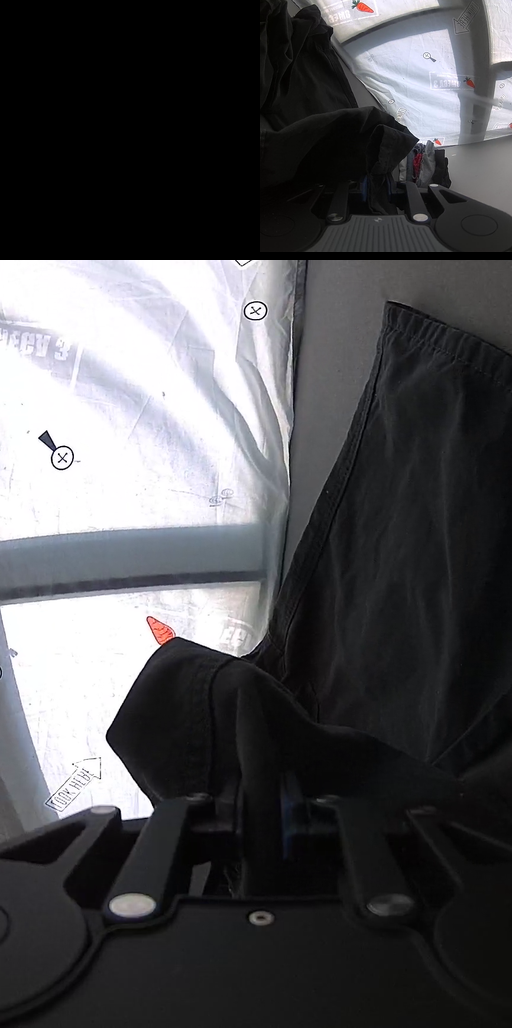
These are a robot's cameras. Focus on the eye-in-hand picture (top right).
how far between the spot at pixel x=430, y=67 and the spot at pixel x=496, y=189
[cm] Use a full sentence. The direct distance between the spot at pixel x=430, y=67 and the spot at pixel x=496, y=189 works out to 81.5 cm.
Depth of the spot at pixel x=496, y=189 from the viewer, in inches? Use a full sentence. Measured from the camera, the spot at pixel x=496, y=189 is 25.6 in away.
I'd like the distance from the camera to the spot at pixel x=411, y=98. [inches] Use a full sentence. Relative to the camera, the spot at pixel x=411, y=98 sits at a depth of 25.4 in.
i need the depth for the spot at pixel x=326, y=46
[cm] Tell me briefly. The spot at pixel x=326, y=46 sits 30.8 cm from the camera.
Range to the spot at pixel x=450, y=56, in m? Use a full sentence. Relative to the camera, the spot at pixel x=450, y=56 sits at a depth of 0.436 m.
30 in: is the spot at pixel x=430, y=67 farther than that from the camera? nope
